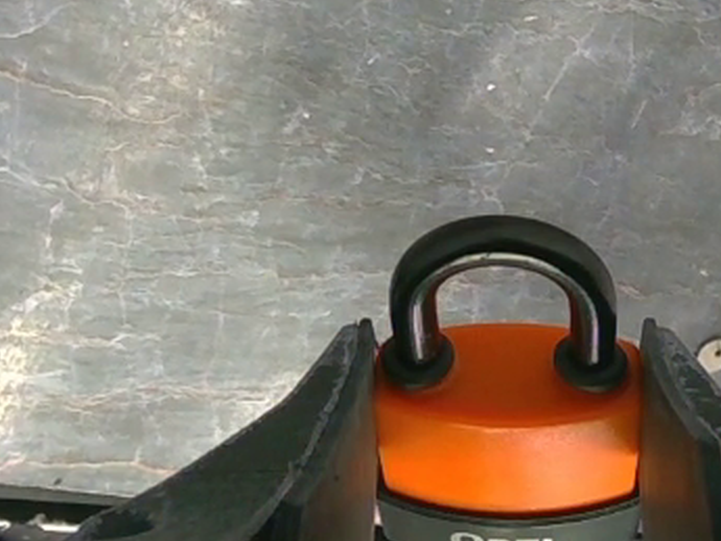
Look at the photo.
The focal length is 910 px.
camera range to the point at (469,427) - 14 cm
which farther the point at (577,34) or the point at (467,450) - the point at (577,34)
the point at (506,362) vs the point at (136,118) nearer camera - the point at (506,362)
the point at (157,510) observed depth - 8 cm
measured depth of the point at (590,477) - 14 cm
